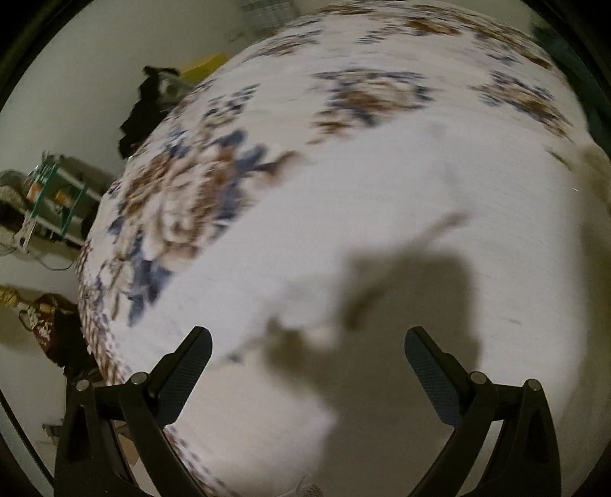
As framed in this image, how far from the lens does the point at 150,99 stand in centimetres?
81.7

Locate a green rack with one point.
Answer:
(49, 199)

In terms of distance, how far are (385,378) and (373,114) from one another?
28.1cm

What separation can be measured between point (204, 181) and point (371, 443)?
34.0 cm

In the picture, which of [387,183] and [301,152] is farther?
[301,152]

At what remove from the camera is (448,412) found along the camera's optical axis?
6.1 cm

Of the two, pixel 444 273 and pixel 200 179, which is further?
pixel 200 179

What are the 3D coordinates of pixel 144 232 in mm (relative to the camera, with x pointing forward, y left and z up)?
(285, 243, 39)

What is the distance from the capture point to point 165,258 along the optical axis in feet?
0.826

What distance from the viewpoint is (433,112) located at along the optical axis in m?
0.224

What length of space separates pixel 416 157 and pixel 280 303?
196 mm

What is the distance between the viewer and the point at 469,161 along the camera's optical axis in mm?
187

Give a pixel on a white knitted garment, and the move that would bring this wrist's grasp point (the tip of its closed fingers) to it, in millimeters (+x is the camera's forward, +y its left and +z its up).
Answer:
[382,214], offset (65, -66, 74)

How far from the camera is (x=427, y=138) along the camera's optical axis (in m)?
0.211

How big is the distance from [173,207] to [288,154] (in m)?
0.172

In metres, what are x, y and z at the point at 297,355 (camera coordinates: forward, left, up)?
(0.176, 0.008, -0.077)

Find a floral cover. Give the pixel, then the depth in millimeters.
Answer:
[183,206], 274 millimeters

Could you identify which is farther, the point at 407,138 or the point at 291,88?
the point at 291,88

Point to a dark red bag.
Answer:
(54, 325)

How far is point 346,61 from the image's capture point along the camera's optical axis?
0.310 metres

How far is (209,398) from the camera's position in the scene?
0.182 metres
